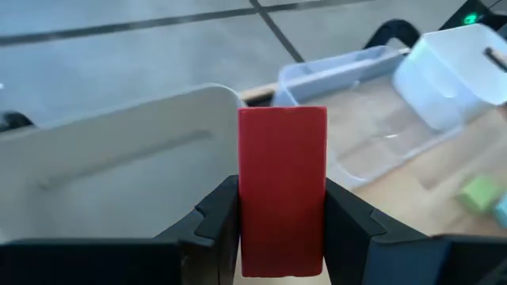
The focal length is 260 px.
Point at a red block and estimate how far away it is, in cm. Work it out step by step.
Pixel: (282, 131)
Edge pixels: (239, 191), (324, 191)
Span in the image = 324 - 239 = 85 px
Real span ~ 2.9 cm
Distance = focal length * real span / span in the image = 260 * 2.9 / 85 = 8.9 cm
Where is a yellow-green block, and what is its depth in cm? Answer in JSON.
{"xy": [481, 192], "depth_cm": 33.3}
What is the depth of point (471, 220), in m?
0.318
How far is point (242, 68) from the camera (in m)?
1.551
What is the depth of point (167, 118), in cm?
22.6
